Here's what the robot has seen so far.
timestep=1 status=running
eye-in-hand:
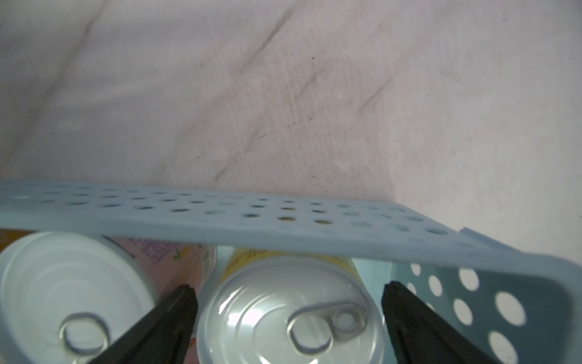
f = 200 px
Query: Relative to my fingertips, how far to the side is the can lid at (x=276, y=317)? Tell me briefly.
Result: It's 5 mm to the left.
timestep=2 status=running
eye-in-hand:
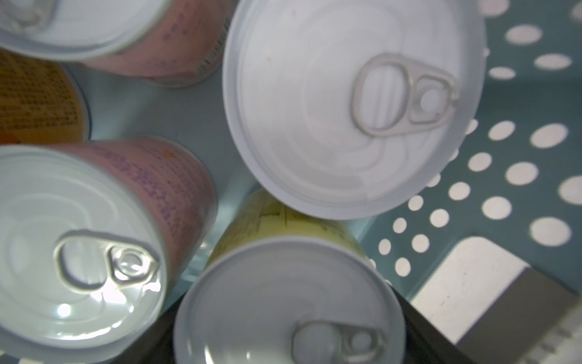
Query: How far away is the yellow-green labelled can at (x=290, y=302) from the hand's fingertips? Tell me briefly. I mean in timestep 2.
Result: Looks like 37 mm.
